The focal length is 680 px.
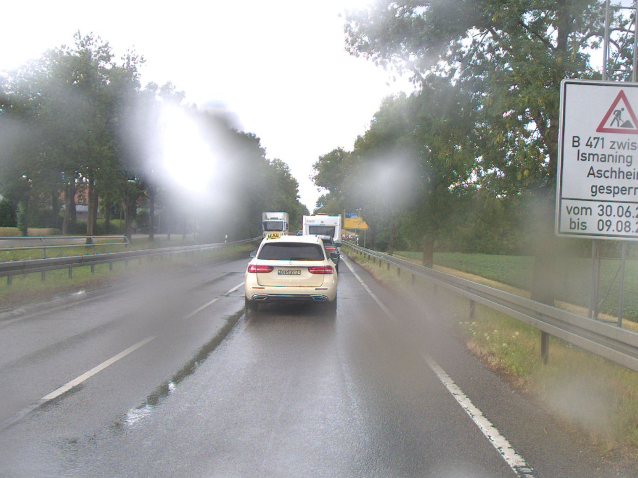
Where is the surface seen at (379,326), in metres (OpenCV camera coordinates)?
(1.03, 1.43, 11.62)

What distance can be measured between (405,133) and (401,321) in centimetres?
2249

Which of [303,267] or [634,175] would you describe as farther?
[303,267]

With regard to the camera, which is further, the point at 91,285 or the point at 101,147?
the point at 101,147

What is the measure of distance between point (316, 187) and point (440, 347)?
6743cm

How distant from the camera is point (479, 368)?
7813mm

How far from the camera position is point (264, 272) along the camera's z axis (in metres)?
12.7

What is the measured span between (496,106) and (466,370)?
20.2ft

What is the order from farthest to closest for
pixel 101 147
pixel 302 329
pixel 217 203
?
1. pixel 217 203
2. pixel 101 147
3. pixel 302 329

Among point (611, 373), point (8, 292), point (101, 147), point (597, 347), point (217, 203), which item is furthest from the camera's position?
point (217, 203)

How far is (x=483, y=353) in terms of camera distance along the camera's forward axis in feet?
28.3

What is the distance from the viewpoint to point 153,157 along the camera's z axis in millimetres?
51855

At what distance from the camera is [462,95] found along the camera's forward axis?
64.7 feet

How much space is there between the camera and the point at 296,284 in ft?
41.6

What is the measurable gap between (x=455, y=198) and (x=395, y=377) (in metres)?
26.5

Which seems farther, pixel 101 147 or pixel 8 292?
pixel 101 147

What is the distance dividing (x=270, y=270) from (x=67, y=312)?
383cm

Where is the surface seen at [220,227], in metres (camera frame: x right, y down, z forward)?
(-9.61, -1.02, 66.54)

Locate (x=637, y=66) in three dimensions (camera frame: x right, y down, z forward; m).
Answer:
(7.23, -3.73, 15.12)

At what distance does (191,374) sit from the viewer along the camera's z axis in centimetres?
739

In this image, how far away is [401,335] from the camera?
10151mm

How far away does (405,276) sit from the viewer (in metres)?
22.7

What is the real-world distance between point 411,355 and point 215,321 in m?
4.17
